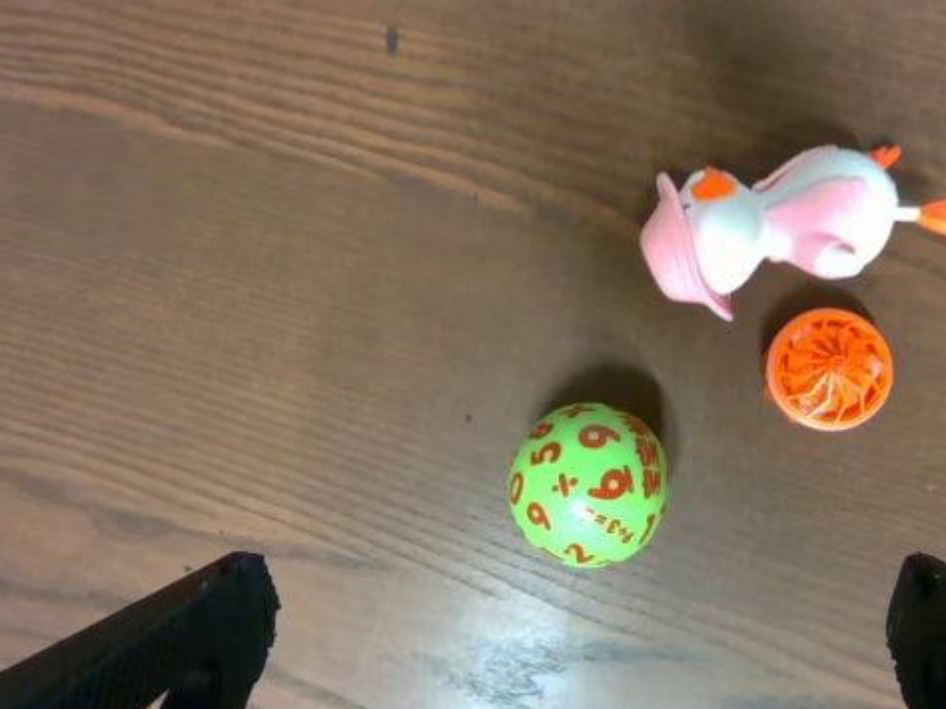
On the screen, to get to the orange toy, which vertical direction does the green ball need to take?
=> up
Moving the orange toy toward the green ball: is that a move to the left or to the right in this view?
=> left
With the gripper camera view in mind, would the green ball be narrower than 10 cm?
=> yes
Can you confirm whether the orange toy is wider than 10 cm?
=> no
